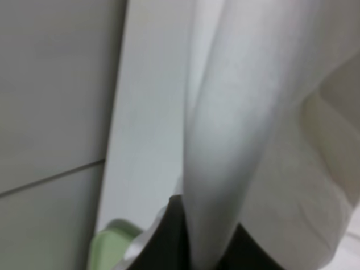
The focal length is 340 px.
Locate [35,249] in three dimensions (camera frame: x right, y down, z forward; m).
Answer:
(-0.154, 0.121, 0.370)

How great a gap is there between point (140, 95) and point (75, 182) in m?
0.12

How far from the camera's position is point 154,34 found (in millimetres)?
333

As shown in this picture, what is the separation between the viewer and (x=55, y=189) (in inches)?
14.38

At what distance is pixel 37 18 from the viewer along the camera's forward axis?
0.28 metres

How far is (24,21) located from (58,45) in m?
0.04

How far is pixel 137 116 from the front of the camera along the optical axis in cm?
36.4

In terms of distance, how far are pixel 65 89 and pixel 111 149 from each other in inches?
3.84

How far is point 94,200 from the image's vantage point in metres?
0.43

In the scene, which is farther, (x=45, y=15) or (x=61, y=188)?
(x=61, y=188)

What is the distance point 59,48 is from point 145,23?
0.09 meters

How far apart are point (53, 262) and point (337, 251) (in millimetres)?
306

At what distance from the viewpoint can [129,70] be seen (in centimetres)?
35.9

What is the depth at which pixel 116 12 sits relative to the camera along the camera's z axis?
34.4 cm

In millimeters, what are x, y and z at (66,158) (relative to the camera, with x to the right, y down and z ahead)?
(-118, 24, 360)

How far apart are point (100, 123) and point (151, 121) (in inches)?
2.55

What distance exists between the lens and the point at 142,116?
14.17 inches

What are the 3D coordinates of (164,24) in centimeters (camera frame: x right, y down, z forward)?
(-1.4, -10.3, 32.3)

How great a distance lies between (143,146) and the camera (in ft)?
1.20
